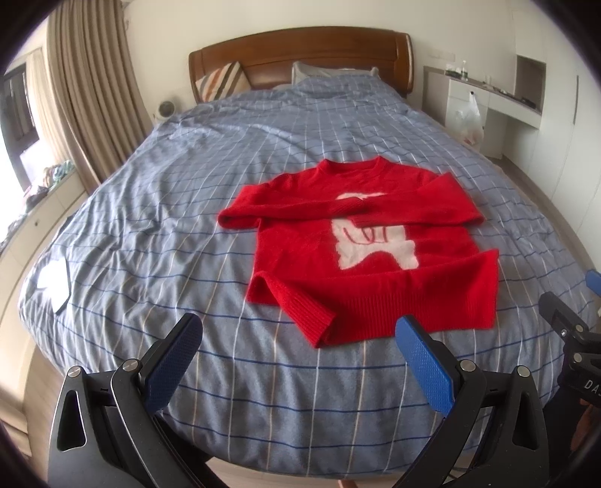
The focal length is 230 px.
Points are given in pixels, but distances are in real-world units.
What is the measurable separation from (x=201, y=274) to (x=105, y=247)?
12.21 inches

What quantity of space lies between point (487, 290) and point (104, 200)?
0.959 metres

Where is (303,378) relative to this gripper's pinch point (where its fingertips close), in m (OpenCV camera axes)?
(0.007, 0.101, 0.086)

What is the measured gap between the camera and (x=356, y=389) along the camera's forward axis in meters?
0.204

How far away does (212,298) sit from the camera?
0.948 feet

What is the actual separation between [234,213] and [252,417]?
0.984ft

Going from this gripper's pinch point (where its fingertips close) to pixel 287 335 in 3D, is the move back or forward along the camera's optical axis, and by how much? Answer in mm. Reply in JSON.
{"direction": "forward", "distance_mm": 113}

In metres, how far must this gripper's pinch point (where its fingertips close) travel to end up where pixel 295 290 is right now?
0.116

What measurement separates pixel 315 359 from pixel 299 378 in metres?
0.027

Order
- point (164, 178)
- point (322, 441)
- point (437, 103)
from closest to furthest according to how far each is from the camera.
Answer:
point (322, 441)
point (164, 178)
point (437, 103)

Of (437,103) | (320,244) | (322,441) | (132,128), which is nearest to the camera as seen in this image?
(322,441)

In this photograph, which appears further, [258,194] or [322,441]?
[258,194]

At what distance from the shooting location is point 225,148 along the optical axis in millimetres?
684

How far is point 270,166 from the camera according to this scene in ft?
1.764

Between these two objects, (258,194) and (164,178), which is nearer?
(258,194)

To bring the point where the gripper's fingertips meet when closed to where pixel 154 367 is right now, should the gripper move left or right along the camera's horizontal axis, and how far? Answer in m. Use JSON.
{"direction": "left", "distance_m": 0.053}

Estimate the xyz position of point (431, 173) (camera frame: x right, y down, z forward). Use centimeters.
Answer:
(29.8, -16.6, 43.3)

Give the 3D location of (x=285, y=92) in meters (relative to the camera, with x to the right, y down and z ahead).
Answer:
(-0.073, -0.948, 1.177)

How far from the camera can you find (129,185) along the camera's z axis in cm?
58.8

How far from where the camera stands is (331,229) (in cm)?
34.7

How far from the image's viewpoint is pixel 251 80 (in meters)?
1.425

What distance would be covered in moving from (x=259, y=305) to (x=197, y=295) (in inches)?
3.57

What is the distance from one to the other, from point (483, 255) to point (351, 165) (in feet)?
1.124

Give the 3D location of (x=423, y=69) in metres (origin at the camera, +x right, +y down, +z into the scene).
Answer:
(1.064, -1.515, 1.293)

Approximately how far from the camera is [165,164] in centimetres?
63.6

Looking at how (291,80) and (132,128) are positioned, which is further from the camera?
(132,128)

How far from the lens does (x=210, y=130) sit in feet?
2.826
